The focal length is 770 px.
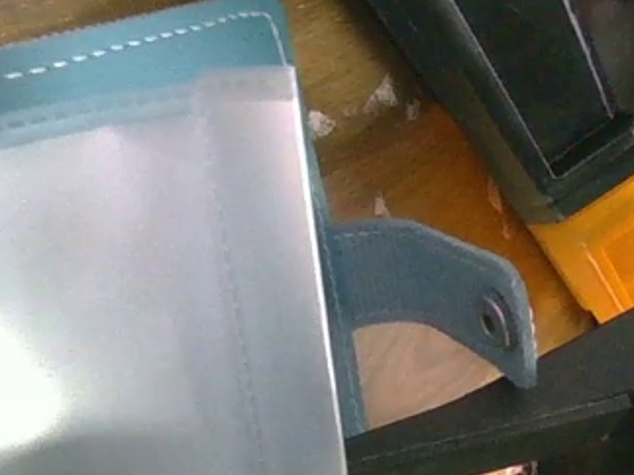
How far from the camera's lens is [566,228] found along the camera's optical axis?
0.165 meters

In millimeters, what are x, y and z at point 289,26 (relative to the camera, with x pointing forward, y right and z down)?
(141, -4, -36)

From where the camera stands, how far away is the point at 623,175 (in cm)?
15.6

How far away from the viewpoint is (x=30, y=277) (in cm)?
9.2

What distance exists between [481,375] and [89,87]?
139mm

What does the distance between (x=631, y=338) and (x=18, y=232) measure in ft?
0.304

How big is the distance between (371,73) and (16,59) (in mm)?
81

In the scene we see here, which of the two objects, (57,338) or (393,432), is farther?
(393,432)

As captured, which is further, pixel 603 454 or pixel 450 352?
pixel 450 352

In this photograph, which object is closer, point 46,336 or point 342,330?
point 46,336

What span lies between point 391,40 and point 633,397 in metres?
0.091

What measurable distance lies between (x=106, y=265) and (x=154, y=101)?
0.065 ft

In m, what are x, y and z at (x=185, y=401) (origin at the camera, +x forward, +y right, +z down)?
(0.099, -0.017, 0.021)

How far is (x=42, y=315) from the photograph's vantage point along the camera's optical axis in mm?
93

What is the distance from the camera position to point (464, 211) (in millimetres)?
197

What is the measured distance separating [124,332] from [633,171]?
11.0cm

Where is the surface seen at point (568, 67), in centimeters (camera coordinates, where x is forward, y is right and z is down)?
(13.6, 4.4, -3.0)

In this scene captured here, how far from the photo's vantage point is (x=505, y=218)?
0.218 m

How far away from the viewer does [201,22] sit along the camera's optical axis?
11.5 centimetres

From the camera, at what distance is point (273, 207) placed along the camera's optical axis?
8.7 cm

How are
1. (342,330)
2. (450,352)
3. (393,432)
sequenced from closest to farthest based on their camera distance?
(393,432) → (342,330) → (450,352)

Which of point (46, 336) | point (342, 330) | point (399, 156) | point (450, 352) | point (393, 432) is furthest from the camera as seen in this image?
point (450, 352)

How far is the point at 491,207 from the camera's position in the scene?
211 mm
